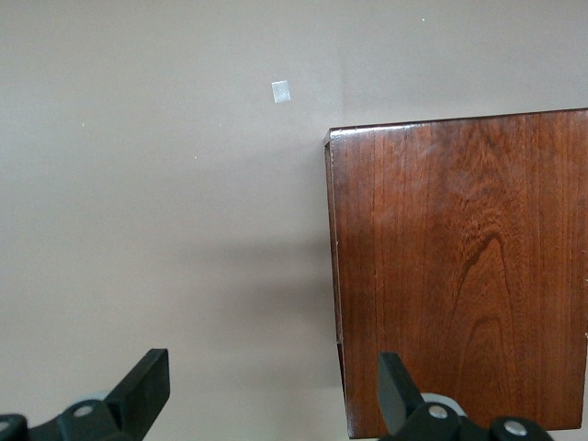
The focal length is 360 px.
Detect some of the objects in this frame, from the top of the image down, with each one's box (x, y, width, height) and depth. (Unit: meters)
1. small white tape piece: [271, 80, 19, 23], 0.534 m
2. brown wooden box: [325, 109, 263, 329], 0.356 m

